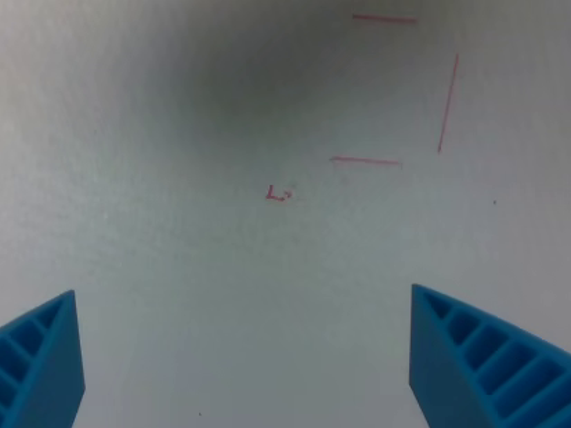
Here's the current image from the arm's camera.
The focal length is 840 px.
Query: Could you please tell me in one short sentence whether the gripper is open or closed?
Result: The gripper is open.
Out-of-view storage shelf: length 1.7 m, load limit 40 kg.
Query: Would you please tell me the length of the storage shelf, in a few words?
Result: 1.7 m
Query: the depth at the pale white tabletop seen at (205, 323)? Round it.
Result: around 43 cm
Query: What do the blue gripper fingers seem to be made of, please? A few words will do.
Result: Flexible plastic or rubber, it seems
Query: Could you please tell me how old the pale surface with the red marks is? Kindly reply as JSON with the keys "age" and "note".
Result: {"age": null, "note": "I can't tell the surface's age from the photo."}
